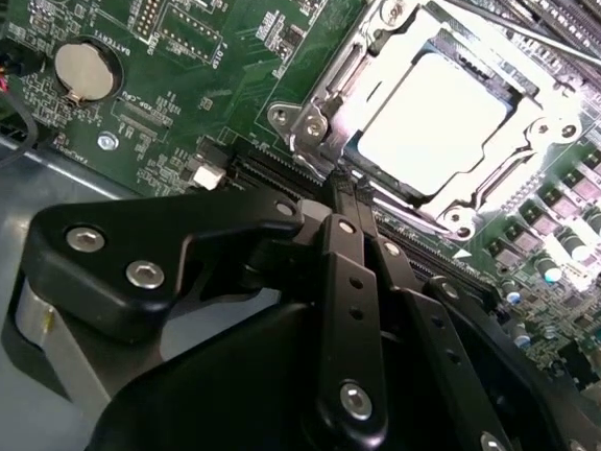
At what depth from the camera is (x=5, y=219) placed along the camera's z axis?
0.15 m

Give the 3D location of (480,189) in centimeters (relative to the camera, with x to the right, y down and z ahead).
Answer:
(7.2, -1.4, 16.3)

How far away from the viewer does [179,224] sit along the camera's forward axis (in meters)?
0.09

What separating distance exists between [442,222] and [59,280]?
14.4 cm

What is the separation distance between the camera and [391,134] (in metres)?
0.15

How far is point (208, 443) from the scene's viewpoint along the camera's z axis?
5.6 cm

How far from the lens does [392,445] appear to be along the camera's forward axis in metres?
0.07

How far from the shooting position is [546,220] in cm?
16.7

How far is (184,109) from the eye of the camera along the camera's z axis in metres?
0.16

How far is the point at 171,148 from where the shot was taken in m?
0.17

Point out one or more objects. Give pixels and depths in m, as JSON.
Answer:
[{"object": "silvery square chip", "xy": [429, 123], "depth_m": 0.146}, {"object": "socket", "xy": [311, 125], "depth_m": 0.152}, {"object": "thin metal cover", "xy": [527, 119], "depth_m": 0.146}, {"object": "round coin battery", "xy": [83, 70], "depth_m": 0.145}]

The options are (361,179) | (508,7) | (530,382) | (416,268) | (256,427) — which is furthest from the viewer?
(416,268)

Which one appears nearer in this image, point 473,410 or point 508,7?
point 473,410

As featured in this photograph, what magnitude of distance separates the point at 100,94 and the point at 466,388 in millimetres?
149

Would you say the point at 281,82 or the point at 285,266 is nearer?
the point at 285,266

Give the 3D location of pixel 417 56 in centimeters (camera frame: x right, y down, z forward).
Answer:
(3.9, -5.6, 13.6)

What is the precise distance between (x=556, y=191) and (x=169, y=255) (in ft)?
0.51
